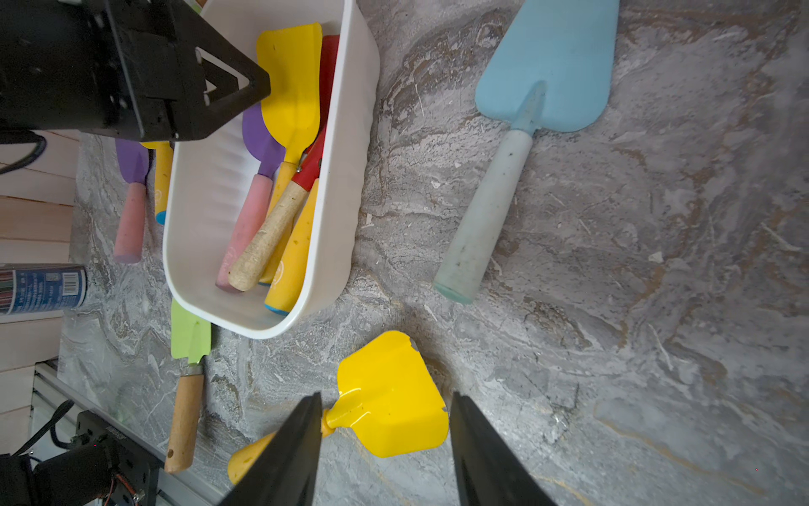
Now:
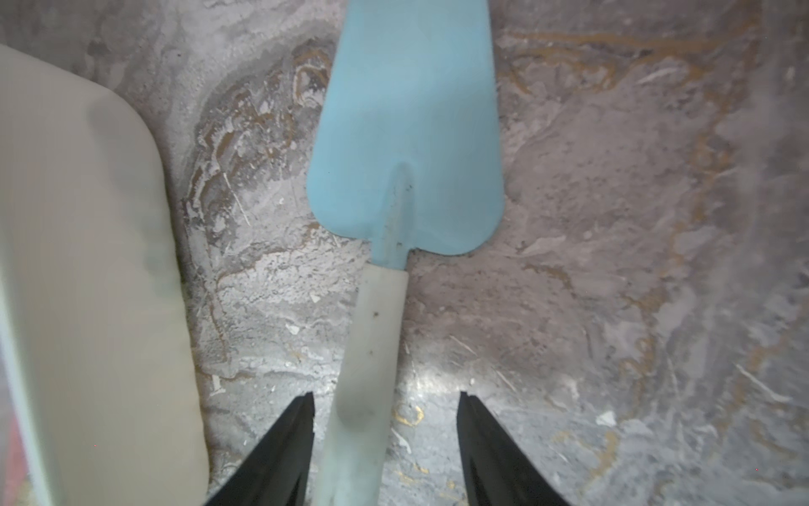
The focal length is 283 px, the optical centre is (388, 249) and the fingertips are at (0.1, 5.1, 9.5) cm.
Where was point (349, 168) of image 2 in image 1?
[506, 79]
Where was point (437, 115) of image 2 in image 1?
[573, 48]
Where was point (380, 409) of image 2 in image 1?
[502, 207]
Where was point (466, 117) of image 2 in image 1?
[593, 48]
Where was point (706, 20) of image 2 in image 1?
[763, 6]
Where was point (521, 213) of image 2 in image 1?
[617, 115]
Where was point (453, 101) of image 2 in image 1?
[586, 40]
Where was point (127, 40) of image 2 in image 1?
[375, 6]
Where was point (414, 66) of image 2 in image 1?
[566, 23]
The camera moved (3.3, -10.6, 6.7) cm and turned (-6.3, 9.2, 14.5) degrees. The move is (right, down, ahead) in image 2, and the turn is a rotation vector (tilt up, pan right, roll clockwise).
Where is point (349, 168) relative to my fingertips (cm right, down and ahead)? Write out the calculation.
Same point in image 1: (506, 79)
Lens distortion: small, but non-square pixels can throw off triangulation
Depth by eye ≈ 11.2 cm
Right of the camera ≈ -1.5 cm
Down from the camera ≈ -3.0 cm
From the fingertips = (right, down, depth) − fingertips = (-1.5, -3.0, 11.2) − (0.1, 5.1, 9.5) = (-1.6, -8.1, 1.7) cm
Between the fingers? no
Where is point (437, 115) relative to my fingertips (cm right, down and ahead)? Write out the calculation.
Same point in image 1: (573, 48)
Lens distortion: small, but non-square pixels can throw off triangulation
Depth by eye ≈ 9.8 cm
Right of the camera ≈ 1.7 cm
Down from the camera ≈ -4.3 cm
From the fingertips = (right, down, depth) − fingertips = (1.7, -4.3, 9.8) − (0.1, 5.1, 9.5) = (1.6, -9.4, 0.3) cm
Between the fingers? no
